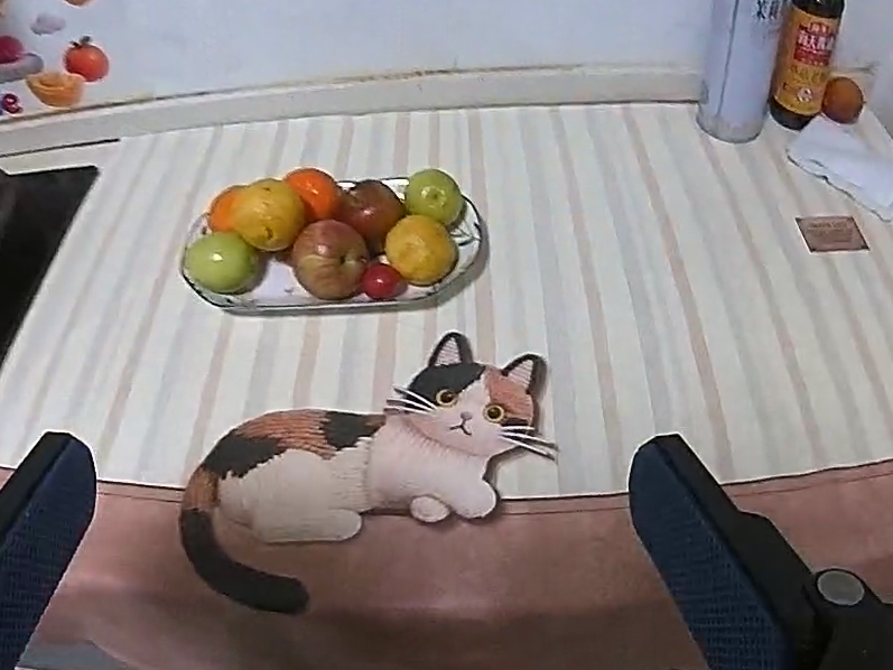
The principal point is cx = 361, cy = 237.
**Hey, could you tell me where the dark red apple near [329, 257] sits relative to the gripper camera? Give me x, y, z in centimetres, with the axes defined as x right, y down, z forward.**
[-2.4, 0.8, 56.3]

